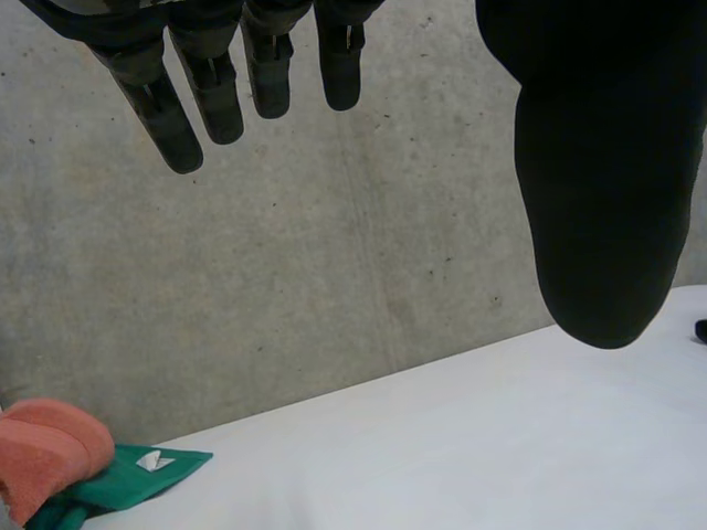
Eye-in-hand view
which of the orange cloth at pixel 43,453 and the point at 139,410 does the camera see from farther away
The point at 139,410.

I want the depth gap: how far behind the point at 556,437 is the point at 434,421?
97mm.

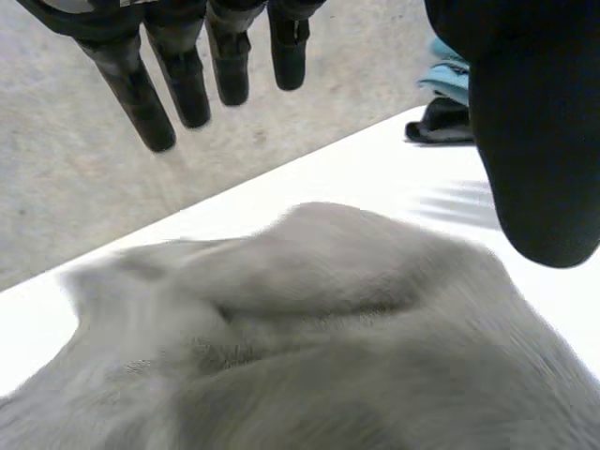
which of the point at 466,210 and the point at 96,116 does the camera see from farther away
The point at 96,116.

